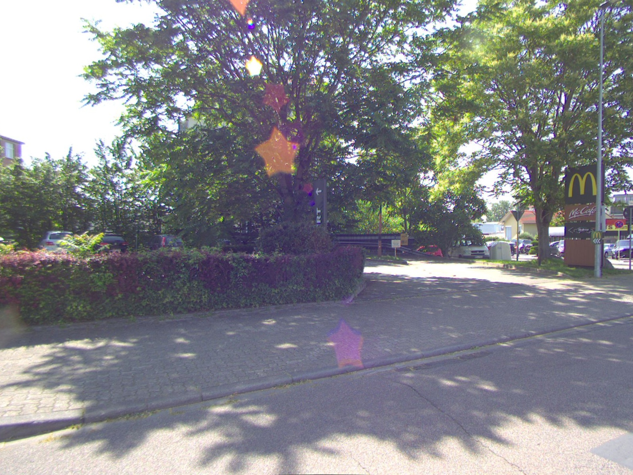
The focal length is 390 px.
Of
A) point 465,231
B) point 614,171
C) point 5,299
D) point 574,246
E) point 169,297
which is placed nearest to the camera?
point 5,299

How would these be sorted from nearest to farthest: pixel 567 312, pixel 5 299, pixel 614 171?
1. pixel 5 299
2. pixel 567 312
3. pixel 614 171

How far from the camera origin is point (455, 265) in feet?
63.2

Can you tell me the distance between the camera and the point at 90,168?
26.3 metres

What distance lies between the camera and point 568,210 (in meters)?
17.1

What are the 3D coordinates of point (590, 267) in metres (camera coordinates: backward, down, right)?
(-15.60, 1.18, 11.19)

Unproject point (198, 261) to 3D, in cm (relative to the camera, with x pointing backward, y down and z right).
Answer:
(-718, 43, -215)

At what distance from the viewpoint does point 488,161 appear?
18.7 metres

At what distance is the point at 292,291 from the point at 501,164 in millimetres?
18414

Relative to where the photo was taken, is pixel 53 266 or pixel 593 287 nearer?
pixel 53 266

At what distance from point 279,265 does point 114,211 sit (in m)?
23.1

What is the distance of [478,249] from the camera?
84.5ft

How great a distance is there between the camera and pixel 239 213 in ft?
44.0

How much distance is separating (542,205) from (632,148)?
425cm

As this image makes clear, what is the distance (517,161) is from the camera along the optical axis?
17678mm

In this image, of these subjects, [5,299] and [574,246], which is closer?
[5,299]

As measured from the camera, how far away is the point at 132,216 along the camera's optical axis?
2766 cm

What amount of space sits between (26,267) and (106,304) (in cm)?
121

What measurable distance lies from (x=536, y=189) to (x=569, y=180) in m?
2.62

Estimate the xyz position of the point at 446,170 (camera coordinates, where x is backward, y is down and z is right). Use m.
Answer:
(-24.22, -4.05, 8.17)

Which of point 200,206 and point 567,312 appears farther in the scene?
point 200,206

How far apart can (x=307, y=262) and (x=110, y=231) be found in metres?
19.8

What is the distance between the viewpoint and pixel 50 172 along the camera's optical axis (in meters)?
26.2
